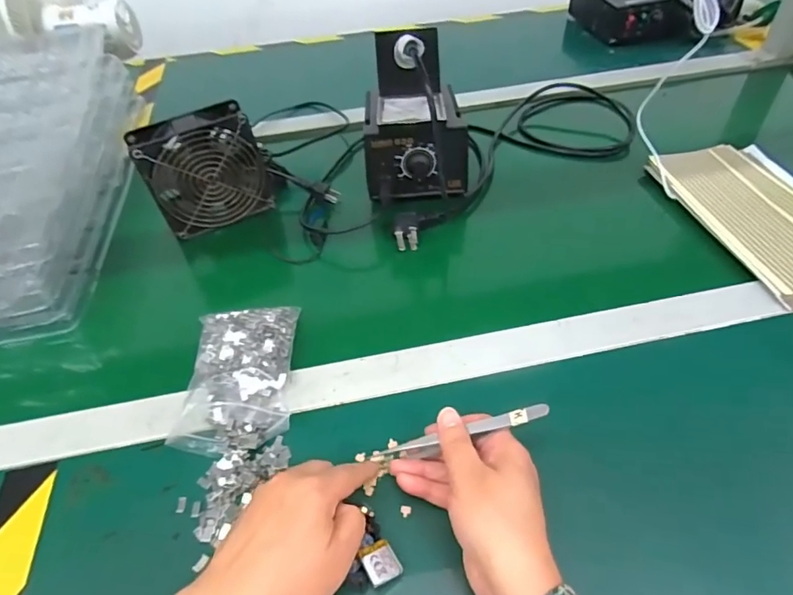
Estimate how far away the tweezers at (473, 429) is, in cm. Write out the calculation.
Edges: (369, 460), (549, 409)
Physical size parallel to the image plane ≈ 13.0 cm
Apparent size = √((549 - 369)² + (460 - 409)²) = 187 px
Focal length ≈ 500 px
Distance from the camera = focal length × physical size / apparent size = 500 × 13.0 / 187 = 34.8 cm
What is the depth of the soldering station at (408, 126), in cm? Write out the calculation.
Edges: (406, 30), (420, 198)
Physical size parallel to the image plane ≈ 18.7 cm
Apparent size = √((420 - 406)² + (198 - 30)²) = 169 px
Distance from the camera = focal length × physical size / apparent size = 500 × 18.7 / 169 = 55.3 cm
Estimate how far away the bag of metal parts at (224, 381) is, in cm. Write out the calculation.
Edges: (227, 312), (226, 452)
Physical size parallel to the image plane ≈ 11.6 cm
Apparent size = √((227 - 226)² + (452 - 312)²) = 140 px
Distance from the camera = focal length × physical size / apparent size = 500 × 11.6 / 140 = 41.4 cm
